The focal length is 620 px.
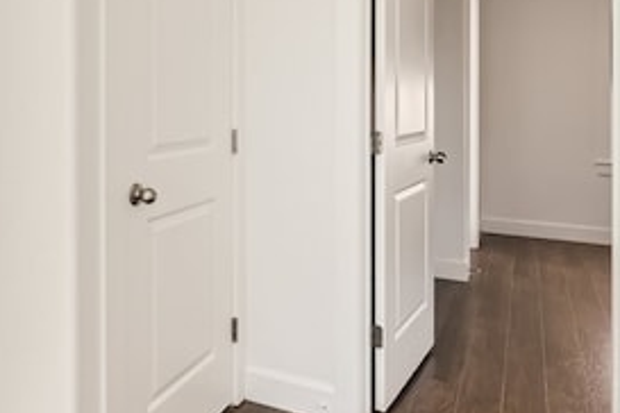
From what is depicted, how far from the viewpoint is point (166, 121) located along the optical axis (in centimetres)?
187

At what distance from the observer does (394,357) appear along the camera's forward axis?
260cm

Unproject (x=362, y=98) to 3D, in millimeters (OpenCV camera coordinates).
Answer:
(179, -397, 2255)

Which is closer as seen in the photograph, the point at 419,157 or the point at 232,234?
the point at 232,234

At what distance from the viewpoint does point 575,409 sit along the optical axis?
2.69 metres

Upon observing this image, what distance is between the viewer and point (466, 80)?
4.18 meters

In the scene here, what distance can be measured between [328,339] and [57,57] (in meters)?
1.45

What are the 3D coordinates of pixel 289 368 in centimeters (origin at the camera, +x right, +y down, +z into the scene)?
(-10, 60, 249)

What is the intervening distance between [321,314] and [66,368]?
1060 millimetres

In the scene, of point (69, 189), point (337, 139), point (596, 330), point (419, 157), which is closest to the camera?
point (69, 189)

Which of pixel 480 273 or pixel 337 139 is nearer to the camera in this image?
pixel 337 139

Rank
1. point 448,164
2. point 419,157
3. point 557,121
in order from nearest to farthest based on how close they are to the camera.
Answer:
1. point 419,157
2. point 448,164
3. point 557,121

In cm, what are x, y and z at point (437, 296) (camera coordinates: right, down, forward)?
(72, 50, 401)

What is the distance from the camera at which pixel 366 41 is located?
7.31 feet

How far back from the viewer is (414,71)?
2735mm

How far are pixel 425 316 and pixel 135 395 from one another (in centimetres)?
154

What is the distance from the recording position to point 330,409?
2.43 meters

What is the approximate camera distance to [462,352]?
3.18m

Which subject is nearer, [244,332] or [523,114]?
[244,332]

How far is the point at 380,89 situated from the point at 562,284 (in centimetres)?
255

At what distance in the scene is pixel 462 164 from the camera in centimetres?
429

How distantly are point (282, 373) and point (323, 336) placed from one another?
0.24 meters

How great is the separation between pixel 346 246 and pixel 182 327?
25.6 inches
